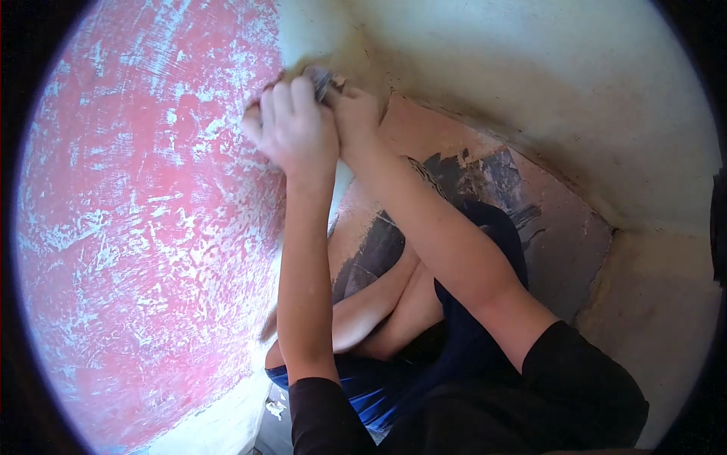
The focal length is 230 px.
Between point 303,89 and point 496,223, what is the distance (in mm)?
300

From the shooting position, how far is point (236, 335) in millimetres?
357

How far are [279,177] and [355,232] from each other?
11.43 inches

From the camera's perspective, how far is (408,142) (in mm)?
517

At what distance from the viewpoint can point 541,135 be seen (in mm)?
314

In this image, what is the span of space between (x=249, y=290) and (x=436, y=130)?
20.32 inches

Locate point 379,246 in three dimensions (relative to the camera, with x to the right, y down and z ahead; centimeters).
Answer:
(1.4, 4.3, 55.3)

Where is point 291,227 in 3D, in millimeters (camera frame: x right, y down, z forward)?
(-97, -1, 268)

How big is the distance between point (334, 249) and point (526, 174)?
502 millimetres

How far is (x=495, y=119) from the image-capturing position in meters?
0.372

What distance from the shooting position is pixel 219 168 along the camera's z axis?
0.204 m

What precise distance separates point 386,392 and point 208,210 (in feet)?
1.555

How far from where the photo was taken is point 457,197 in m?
0.493

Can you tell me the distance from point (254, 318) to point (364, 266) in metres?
0.285

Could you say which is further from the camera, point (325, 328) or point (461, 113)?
point (461, 113)

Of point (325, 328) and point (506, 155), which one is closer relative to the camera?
point (325, 328)

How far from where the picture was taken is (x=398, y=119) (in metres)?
0.515

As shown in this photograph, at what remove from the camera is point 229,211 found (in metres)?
0.246

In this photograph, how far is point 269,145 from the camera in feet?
0.689

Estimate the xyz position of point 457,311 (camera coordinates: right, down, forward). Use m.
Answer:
(0.147, 0.145, 0.370)
